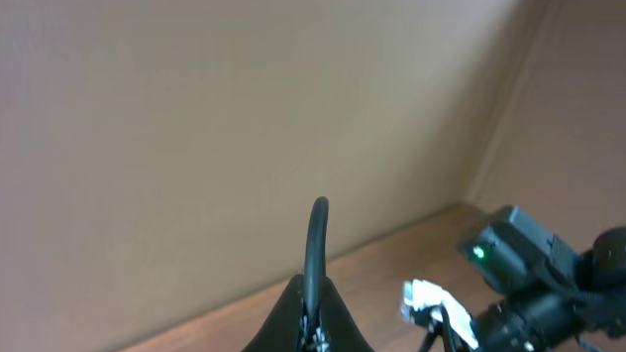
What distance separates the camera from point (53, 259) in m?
0.43

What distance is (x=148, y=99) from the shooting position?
405 millimetres

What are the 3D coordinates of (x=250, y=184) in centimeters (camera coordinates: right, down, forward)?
(-10.9, 1.6, 56.0)

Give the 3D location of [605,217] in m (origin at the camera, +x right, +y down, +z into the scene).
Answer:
(0.732, 0.104, 0.790)

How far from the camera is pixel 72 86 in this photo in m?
0.36

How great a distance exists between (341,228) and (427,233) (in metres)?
0.30

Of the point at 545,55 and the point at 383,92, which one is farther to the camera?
the point at 545,55

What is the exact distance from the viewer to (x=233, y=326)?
2.060ft

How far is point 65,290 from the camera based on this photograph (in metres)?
0.47

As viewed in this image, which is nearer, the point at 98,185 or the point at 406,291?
the point at 406,291

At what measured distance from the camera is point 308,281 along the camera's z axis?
8.4cm

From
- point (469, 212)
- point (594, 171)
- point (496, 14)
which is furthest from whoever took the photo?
point (469, 212)

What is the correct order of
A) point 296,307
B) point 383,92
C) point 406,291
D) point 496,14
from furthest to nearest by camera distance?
point 496,14, point 383,92, point 406,291, point 296,307

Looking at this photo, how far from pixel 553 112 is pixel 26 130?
3.509ft

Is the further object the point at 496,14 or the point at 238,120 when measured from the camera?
the point at 496,14

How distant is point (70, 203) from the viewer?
41.4 cm

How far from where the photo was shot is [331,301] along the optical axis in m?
0.07

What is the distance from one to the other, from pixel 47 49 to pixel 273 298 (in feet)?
1.86

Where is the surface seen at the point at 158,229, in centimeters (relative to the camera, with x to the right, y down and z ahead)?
(-24.2, 8.4, 50.3)

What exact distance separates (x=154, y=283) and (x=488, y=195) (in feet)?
3.22

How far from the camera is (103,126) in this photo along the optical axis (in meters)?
0.39

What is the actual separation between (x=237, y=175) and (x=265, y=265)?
0.806 feet

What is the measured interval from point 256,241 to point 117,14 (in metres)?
0.43
